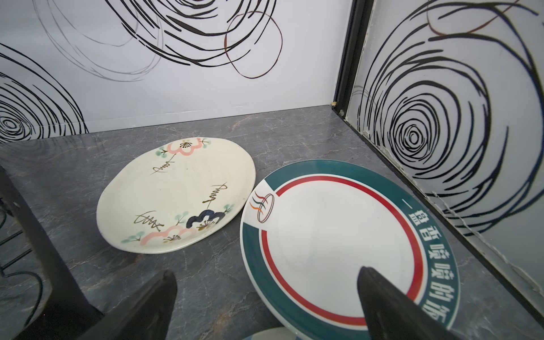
Right or left: which way to slide the gripper toward the flowered plate seen at (176, 200)?

left

what's the side-to-side gap from the fingers to the teal-rimmed plate seen at (323, 235)

6.4 centimetres right

By how much should the gripper move forward to bring its tips level with the flowered plate seen at (176, 200)?

14.5 centimetres

